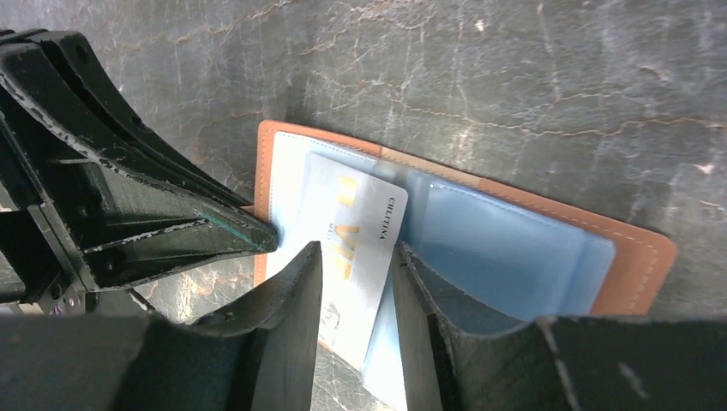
1. Pick the nearer of the surface at x=546, y=285 and the surface at x=216, y=244.
The surface at x=546, y=285.
2. the surface at x=87, y=255 or the surface at x=435, y=313 nearer to camera
The surface at x=435, y=313.
3. From the camera's point of view, is the surface at x=518, y=323 or the surface at x=490, y=80 farther away?
The surface at x=490, y=80.
4. How far is the surface at x=216, y=244 to the surface at x=546, y=285?
13.9 centimeters.
5. What distance separates the surface at x=72, y=81 from the camera?
14.0 centimeters.
